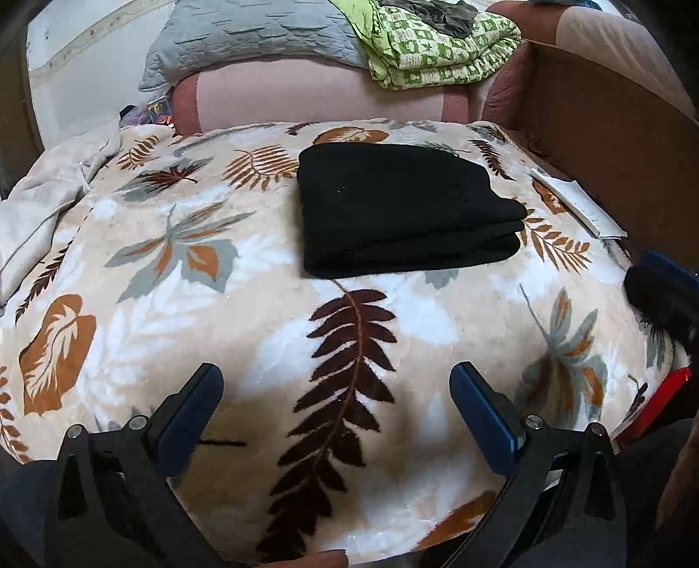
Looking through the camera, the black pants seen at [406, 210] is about 195 mm away.
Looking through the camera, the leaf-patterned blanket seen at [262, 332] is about 170 mm away.
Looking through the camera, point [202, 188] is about 301 mm away.
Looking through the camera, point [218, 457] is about 116 mm away.
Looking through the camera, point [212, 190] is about 296 mm away.
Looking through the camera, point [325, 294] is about 194 mm away.
